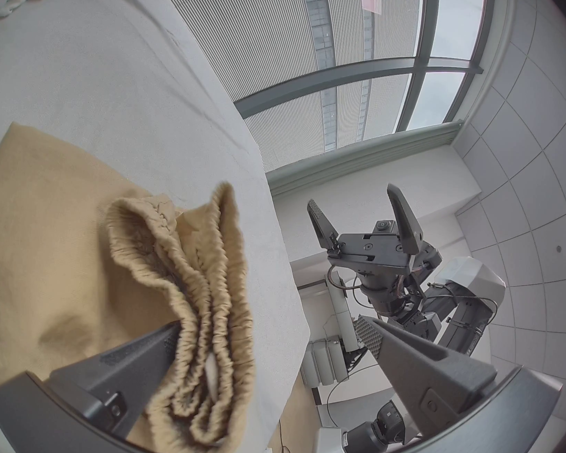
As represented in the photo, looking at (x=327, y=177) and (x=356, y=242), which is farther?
(x=327, y=177)

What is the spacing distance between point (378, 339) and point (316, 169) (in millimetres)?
1834

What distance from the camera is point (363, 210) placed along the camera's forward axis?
1876mm

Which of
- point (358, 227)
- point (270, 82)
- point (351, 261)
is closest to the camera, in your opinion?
point (351, 261)

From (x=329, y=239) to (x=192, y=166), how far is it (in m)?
0.267

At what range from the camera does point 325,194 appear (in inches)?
78.20

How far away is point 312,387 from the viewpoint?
5.742ft

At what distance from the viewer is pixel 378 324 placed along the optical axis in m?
0.077

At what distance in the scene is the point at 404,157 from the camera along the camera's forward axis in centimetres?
193.0

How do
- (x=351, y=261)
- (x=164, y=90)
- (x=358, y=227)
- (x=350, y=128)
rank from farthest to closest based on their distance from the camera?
(x=358, y=227) > (x=350, y=128) > (x=164, y=90) > (x=351, y=261)

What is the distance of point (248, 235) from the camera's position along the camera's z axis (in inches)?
19.05

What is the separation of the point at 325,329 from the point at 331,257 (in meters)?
2.490

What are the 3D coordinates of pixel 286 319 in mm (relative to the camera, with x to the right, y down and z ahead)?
(15, 315, 568)

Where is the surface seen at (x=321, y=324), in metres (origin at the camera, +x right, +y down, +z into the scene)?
(0.543, 1.353, 2.272)

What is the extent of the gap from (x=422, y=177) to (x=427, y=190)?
167mm

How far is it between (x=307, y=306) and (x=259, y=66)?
2627 mm

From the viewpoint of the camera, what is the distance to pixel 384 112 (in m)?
1.440

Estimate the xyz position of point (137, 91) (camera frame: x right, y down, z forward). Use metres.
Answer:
(-0.209, -0.202, 0.175)

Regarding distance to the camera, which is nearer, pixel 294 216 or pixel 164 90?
pixel 164 90

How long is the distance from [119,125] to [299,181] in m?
1.797

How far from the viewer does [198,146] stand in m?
0.339

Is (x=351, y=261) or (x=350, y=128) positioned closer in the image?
(x=351, y=261)

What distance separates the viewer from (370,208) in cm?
186.8
